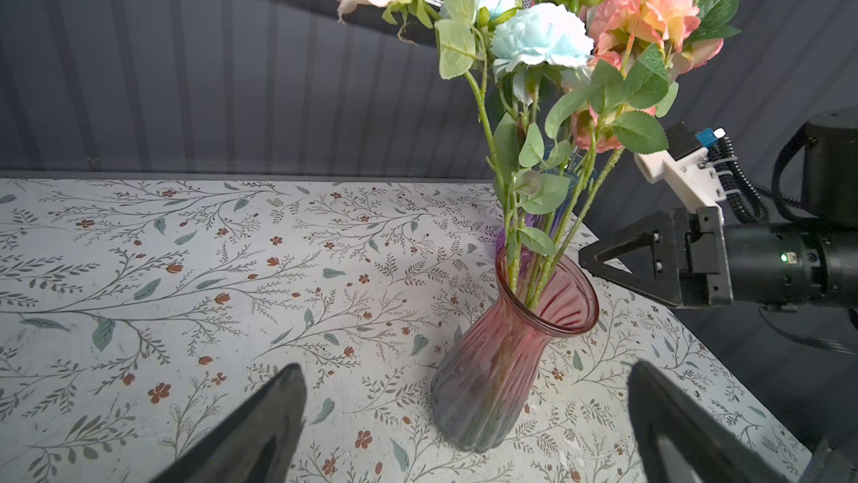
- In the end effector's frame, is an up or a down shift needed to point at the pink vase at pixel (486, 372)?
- down
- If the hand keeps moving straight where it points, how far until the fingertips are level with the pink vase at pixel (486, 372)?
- 14.2 cm
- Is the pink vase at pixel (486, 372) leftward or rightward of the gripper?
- right
